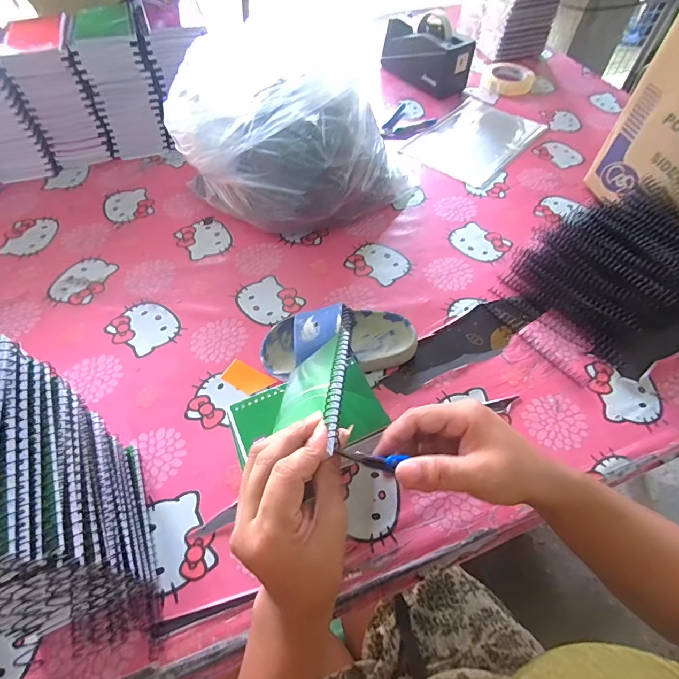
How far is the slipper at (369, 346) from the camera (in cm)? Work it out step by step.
Edge pixels: (261, 345), (416, 334)
Actual size across the line of sight ≈ 17.8 cm
Size in pixels = sqrt((416 - 261)^2 + (345 - 334)^2) = 155 px
Focal length ≈ 400 px
Distance = focal length * actual size / size in pixels = 400 * 17.8 / 155 = 45.9 cm
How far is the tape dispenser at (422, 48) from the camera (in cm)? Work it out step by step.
Edge pixels: (381, 53), (474, 53)
Actual size across the line of sight ≈ 19.4 cm
Size in pixels = 474 - 381 = 93 px
Distance = focal length * actual size / size in pixels = 400 * 19.4 / 93 = 83.4 cm
